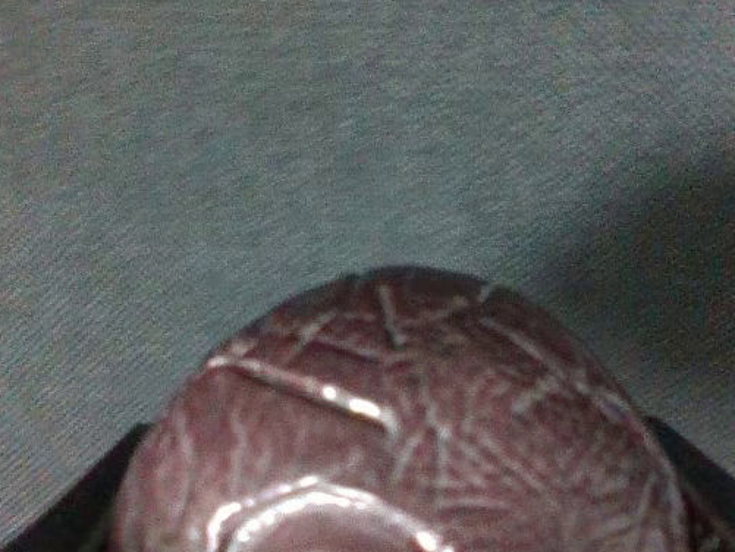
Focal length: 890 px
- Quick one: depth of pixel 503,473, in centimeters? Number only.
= 7.9
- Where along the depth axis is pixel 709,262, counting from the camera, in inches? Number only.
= 8.5
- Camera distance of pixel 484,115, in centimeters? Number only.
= 20.3
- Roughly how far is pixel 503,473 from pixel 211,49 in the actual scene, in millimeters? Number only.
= 148
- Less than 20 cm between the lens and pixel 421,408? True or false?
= True
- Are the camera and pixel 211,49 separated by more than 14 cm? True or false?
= True
